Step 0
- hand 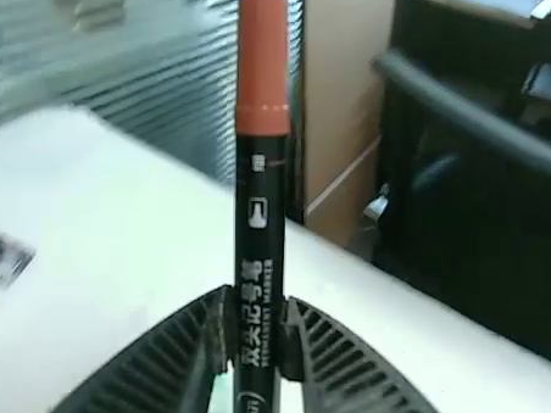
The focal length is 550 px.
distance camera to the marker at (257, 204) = 12.6 cm.
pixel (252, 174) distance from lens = 12.4 cm.
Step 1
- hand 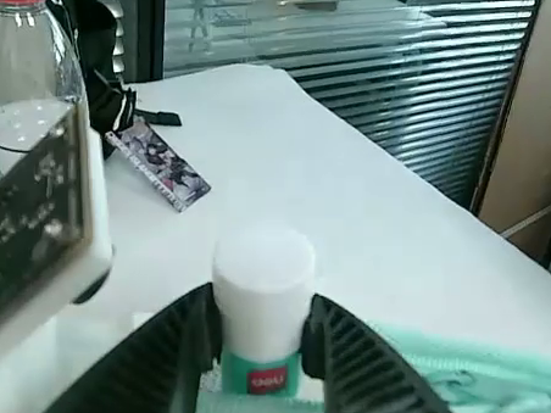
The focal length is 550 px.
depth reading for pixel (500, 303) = 45.8 cm.
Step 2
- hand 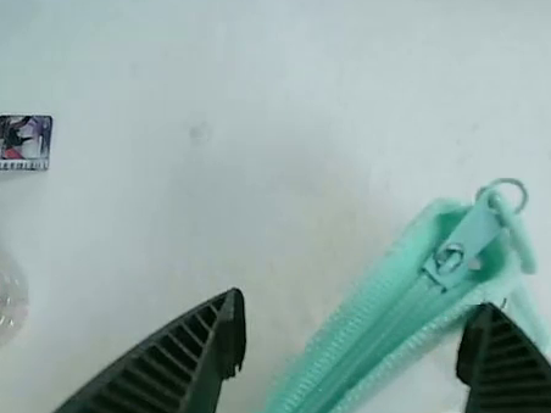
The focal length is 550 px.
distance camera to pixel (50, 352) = 38.1 cm.
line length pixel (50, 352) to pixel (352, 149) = 25.0 cm.
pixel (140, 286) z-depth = 37.6 cm.
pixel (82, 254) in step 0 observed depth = 56.2 cm.
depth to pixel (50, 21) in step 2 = 47.2 cm.
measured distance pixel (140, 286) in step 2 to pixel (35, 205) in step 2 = 11.5 cm.
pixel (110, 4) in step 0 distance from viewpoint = 85.5 cm.
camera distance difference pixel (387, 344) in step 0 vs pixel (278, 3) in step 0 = 40.0 cm.
